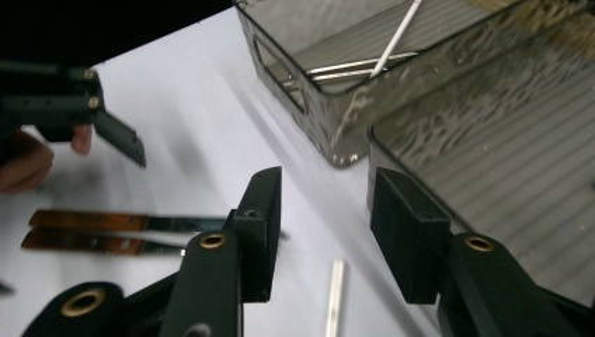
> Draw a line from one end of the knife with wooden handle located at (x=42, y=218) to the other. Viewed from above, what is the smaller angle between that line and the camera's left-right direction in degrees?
about 5°
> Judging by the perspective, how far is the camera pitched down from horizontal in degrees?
about 54°
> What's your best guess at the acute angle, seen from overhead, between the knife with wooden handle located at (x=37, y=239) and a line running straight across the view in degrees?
about 7°
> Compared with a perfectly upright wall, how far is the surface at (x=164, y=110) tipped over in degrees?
about 90°
